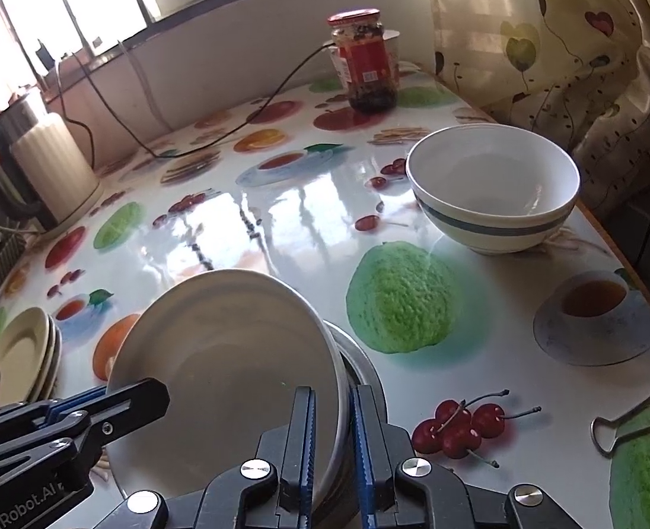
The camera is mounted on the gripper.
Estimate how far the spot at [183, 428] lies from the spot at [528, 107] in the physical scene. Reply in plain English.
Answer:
roughly 56.2 centimetres
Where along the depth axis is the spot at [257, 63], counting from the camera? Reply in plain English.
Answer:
Looks like 58.8 centimetres.
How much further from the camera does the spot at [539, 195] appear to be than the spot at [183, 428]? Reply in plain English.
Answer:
6.3 centimetres.
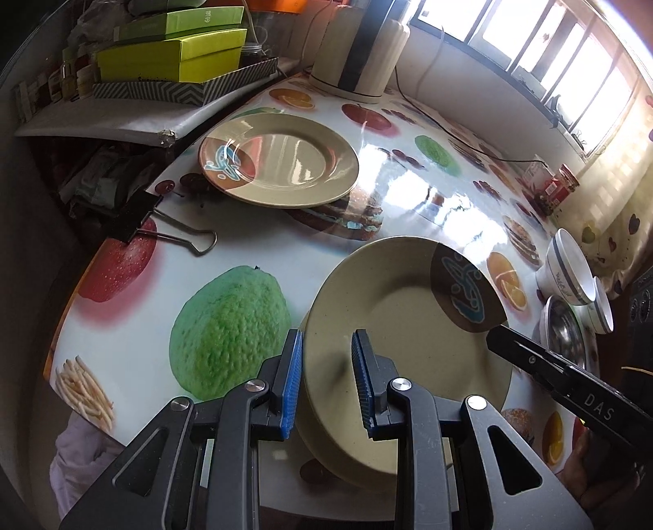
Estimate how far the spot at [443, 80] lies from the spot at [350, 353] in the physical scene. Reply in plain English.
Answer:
roughly 68.4 centimetres
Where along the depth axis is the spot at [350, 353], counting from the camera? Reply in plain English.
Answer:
Looks like 12.3 centimetres.
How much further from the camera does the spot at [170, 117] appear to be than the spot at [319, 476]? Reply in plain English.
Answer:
12.1 centimetres.
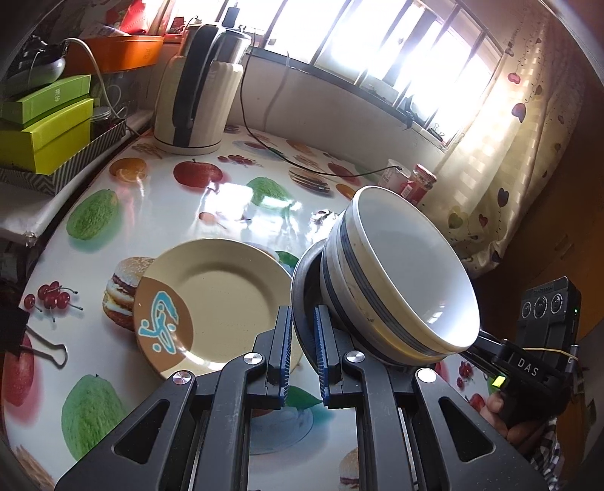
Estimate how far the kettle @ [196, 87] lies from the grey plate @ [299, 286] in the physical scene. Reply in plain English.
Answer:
roughly 29.7 centimetres
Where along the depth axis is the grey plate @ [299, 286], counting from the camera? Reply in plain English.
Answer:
Looks like 12.1 centimetres.
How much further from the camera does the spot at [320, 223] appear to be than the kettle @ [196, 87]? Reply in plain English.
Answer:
13.9 centimetres.
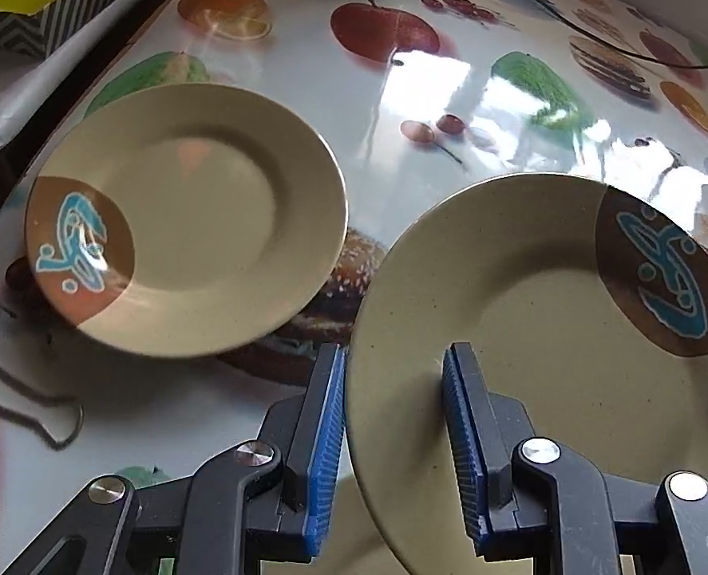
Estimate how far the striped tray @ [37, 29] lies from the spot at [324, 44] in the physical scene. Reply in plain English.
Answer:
roughly 19.6 centimetres
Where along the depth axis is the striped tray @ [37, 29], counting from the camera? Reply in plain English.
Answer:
Looks like 23.1 centimetres.
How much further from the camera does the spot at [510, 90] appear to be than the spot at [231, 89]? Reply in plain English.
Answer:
8.0 centimetres.
